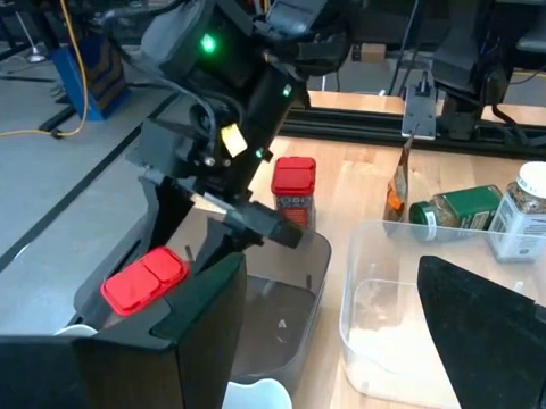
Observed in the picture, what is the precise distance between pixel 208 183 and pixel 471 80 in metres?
0.402

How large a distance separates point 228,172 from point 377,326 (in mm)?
209

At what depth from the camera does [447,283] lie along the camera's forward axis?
86 mm

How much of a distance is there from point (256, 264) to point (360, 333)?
126mm

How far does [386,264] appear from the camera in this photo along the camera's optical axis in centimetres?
39.3

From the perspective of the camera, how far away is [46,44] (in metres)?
2.200

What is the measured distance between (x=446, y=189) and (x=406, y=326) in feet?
0.743

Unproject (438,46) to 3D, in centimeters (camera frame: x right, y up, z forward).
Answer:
(22.3, 21.4, 48.5)

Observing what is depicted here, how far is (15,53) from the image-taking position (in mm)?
3437

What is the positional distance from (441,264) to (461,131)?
521mm

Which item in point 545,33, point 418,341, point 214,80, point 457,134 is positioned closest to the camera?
point 214,80

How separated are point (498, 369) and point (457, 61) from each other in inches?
19.99

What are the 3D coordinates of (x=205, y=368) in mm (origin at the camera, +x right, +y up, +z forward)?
(-13, -33, 73)

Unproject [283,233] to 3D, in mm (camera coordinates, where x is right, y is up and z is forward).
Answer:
(8, -21, 271)

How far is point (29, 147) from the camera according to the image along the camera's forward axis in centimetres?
232.0

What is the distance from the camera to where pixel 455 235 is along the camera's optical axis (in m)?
0.352

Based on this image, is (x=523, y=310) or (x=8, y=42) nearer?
(x=523, y=310)

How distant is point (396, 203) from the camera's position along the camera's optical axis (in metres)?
0.415

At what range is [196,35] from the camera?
9.30 inches

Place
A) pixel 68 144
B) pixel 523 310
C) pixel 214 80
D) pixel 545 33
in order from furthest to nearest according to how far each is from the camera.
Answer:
1. pixel 68 144
2. pixel 545 33
3. pixel 214 80
4. pixel 523 310

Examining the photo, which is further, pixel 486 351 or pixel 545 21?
pixel 545 21

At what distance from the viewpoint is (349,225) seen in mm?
455

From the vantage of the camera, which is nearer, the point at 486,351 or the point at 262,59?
the point at 486,351
